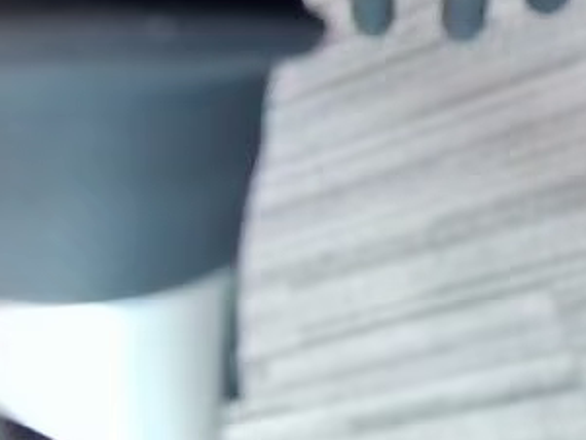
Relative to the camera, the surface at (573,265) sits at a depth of 54.3 centimetres.
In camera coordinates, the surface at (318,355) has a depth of 65.7 centimetres.
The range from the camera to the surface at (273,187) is 70.6 centimetres.
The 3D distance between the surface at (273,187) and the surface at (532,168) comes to 30.0 centimetres.
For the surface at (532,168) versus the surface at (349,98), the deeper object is the surface at (349,98).
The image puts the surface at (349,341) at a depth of 64.2 centimetres.
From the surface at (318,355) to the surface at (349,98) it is 29.2 centimetres.
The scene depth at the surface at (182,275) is 7.9 centimetres.
